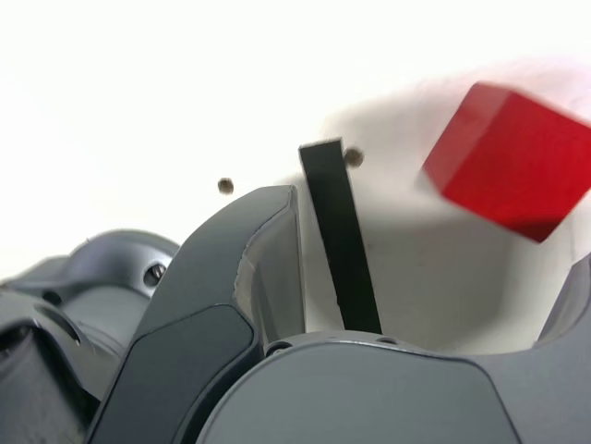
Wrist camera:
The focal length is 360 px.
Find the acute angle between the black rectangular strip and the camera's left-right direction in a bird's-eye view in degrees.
75°
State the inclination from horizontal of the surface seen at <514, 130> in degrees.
8°
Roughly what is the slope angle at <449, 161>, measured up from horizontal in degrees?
89°
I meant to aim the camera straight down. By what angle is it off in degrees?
26°
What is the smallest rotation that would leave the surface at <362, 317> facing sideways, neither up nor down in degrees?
90°
